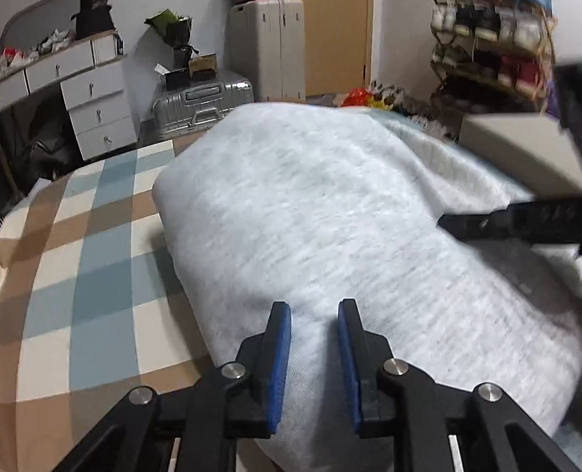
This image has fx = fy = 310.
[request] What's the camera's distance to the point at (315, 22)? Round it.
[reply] 1.77 meters
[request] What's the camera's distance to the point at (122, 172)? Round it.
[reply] 0.38 meters
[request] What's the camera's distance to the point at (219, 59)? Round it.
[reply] 1.74 meters
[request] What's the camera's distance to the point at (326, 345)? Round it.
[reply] 0.11 meters
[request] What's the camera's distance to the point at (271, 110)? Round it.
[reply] 0.23 meters
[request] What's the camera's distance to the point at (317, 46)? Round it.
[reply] 1.89 meters
